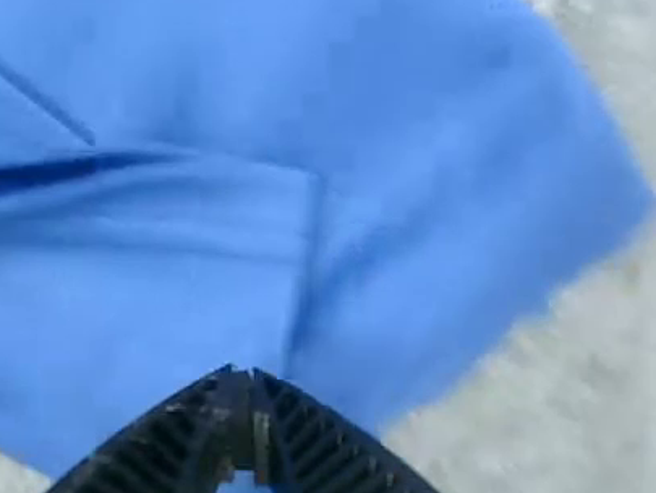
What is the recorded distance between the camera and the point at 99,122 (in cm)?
13.3

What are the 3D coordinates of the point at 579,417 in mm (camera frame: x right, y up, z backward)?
(66, -45, -194)

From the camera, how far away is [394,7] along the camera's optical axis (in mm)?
141

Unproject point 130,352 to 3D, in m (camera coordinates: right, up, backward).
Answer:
(-0.038, -0.021, -0.141)

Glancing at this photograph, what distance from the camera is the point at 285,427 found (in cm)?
11.6

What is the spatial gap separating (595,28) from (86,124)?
107 millimetres

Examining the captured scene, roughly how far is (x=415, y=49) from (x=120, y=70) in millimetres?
55

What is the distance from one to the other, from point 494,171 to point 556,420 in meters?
0.08

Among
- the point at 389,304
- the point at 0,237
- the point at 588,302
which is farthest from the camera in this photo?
the point at 588,302

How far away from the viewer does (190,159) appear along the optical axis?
0.448 ft

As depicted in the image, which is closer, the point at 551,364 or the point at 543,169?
the point at 543,169

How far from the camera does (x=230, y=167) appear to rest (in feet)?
0.46

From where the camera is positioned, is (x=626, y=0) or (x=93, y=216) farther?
(x=626, y=0)

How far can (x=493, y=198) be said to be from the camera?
0.510 ft

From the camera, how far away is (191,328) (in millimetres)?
142

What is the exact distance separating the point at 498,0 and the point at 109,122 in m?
0.08

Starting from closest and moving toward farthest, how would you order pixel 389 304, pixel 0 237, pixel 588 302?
1. pixel 0 237
2. pixel 389 304
3. pixel 588 302

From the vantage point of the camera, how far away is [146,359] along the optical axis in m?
0.14

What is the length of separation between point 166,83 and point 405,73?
46 millimetres

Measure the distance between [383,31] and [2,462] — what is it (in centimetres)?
12.0

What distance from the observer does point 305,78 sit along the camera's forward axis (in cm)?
14.0

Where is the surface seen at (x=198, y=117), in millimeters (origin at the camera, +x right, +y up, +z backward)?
(-24, 24, -137)

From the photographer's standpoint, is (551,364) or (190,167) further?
(551,364)
